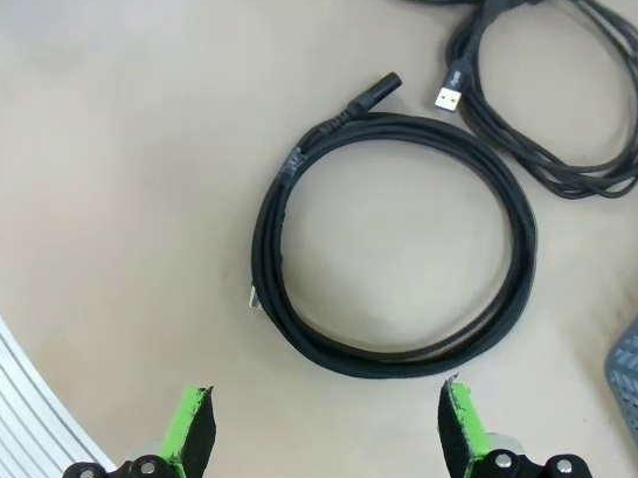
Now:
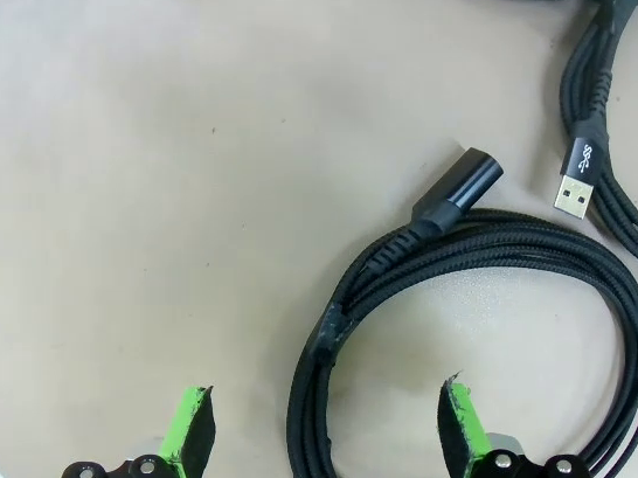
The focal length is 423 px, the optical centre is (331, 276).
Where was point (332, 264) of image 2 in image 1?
[298, 134]
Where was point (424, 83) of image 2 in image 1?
[365, 44]
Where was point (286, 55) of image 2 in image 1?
[290, 23]
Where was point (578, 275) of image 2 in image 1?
[461, 156]
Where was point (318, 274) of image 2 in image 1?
[288, 139]
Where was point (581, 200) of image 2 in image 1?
[452, 100]
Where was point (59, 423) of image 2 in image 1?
[73, 246]
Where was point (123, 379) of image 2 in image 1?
[140, 204]
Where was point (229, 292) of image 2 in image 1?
[231, 146]
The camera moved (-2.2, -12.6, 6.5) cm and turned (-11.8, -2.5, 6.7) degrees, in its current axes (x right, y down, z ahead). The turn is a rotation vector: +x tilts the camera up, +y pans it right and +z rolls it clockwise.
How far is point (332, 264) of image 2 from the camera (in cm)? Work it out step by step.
Same point in image 1: (298, 134)
Lens distortion: small
Corrected for the turn = (298, 134) rotated by (11.8, 2.5, -6.7) degrees = (291, 34)
Parallax in y = 34 - 264 = -230 px
Pixels from centre = 34 - 276 = -242 px
Depth = (focal length · move down - pixels from centre · move ahead) / parallax = (423 · (-12.6) - (-242) · 6.5) / (-230) = (-5329.8 - (-1573)) / (-230) = -3756.8 / (-230) = 16.3 cm
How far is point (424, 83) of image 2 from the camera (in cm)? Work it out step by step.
Same point in image 1: (365, 44)
Lens distortion: too large to triangulate
Depth by eye ≈ 13.9 cm
